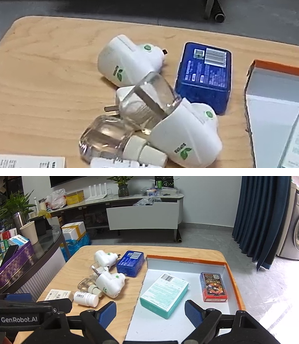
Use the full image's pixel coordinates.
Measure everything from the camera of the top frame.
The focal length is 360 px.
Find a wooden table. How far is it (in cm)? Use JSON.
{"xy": [10, 97], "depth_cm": 36.6}
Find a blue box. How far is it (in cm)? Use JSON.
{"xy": [203, 75], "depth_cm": 38.0}
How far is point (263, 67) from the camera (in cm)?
38.8
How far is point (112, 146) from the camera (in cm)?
30.3
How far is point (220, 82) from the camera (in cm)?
37.5
